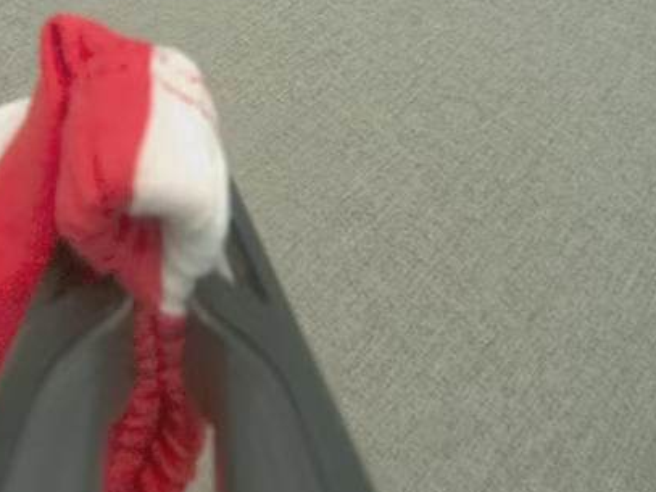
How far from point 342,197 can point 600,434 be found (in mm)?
97

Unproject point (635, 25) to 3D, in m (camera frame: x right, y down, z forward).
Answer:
(0.136, -0.100, 0.381)

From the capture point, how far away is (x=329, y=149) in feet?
0.890

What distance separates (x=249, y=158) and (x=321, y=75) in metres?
0.056

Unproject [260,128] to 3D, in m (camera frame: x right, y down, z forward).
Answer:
(-0.022, -0.040, 0.267)

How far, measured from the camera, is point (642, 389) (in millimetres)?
264

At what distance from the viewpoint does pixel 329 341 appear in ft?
0.756

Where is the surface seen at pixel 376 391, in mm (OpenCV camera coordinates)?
(12, 38, 227)

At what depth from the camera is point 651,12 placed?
39.2 cm

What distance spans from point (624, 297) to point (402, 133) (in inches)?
3.41

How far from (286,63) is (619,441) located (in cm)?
15.7

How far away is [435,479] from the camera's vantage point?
221mm

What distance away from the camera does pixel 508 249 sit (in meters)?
0.275

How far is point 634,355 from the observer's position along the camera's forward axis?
0.886 feet

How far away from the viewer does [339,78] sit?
0.967ft

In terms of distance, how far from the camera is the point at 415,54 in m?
0.318
